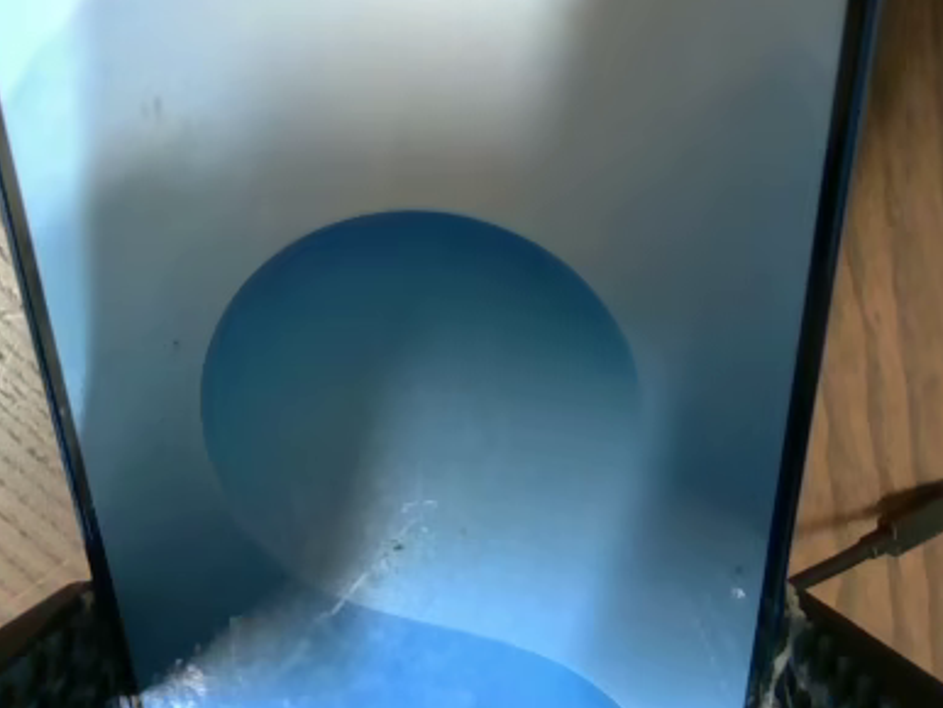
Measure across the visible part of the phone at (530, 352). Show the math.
True size ~ 7.4 cm
Edge pixels: (37, 352), (819, 352)
Size in the image = 819 - 37 = 782 px
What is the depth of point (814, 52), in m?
0.064
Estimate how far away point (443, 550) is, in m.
0.080
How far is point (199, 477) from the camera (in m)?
0.078
